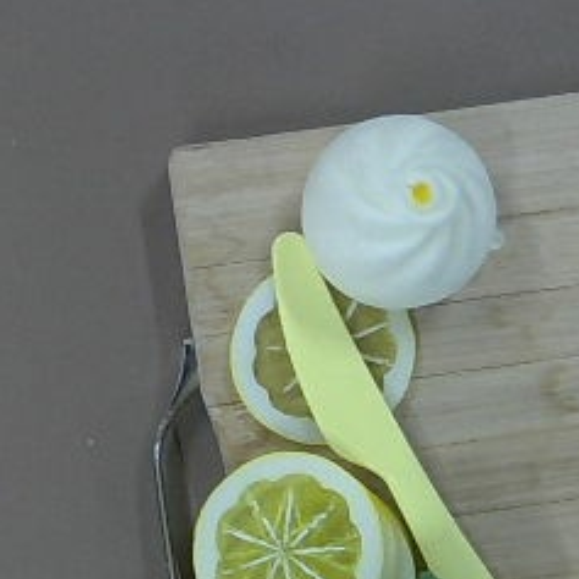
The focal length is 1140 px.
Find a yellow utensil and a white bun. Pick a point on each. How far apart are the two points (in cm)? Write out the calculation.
Yellow utensil: pixel (384, 455), depth ≈ 35.1 cm
White bun: pixel (399, 206), depth ≈ 33.0 cm
Difference in the image plane ≈ 7.5 cm
Depth difference = 35.1 - 33.0 = 2.1 cm
Total distance = √(difference in the image plane² + depth difference²) = √(7.5² + 2.1²) = 7.8 cm
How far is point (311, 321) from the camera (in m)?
0.355
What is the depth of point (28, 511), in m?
0.367
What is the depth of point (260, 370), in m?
0.357
